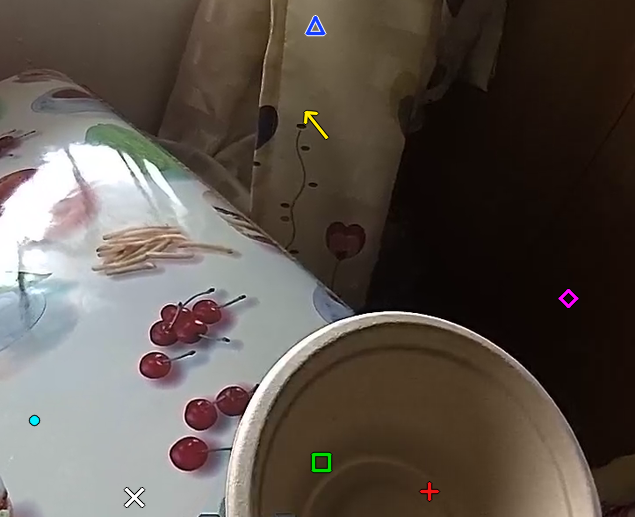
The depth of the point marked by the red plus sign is 0.180 meters.
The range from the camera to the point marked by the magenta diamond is 0.848 meters.
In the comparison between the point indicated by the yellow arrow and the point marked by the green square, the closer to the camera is the point marked by the green square.
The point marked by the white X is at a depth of 0.220 meters.
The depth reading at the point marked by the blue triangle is 0.483 meters.
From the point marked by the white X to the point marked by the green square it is 0.110 meters.
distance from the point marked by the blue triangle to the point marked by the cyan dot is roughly 0.417 meters
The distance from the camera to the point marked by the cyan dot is 0.230 meters.
